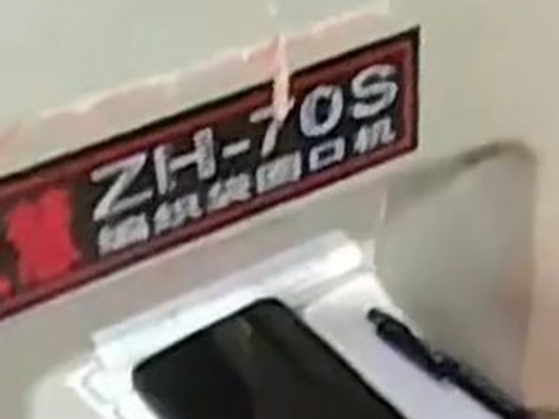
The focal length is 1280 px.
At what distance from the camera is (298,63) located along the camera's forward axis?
0.36m

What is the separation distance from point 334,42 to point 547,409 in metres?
0.23

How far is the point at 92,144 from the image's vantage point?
0.34 metres

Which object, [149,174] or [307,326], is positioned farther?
[307,326]

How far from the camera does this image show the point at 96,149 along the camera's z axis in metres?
0.34

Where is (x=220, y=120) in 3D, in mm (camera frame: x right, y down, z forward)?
(-16, -25, 360)

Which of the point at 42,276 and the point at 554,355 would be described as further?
the point at 554,355

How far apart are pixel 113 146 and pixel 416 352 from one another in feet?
0.80

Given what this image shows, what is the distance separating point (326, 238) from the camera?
60.0 cm

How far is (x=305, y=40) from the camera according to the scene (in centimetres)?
36.3

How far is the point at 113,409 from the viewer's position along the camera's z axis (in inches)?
21.25

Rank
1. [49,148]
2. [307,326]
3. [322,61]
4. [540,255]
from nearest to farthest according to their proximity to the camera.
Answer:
[49,148]
[322,61]
[540,255]
[307,326]

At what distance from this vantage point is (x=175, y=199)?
0.37 m

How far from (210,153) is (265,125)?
1.9 cm

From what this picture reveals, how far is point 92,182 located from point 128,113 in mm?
22

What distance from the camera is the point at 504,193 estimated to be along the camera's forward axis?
478 millimetres

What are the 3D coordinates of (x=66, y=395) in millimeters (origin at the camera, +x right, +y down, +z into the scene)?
(-91, 79, 548)

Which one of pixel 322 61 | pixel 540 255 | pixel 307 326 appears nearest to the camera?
pixel 322 61

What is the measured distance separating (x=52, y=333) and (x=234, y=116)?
245 mm

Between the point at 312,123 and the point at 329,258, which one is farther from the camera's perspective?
the point at 329,258

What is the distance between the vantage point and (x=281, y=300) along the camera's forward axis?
577 millimetres

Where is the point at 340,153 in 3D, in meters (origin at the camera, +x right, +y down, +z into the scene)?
(0.019, -0.017, 0.391)

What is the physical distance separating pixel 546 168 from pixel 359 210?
0.15 meters
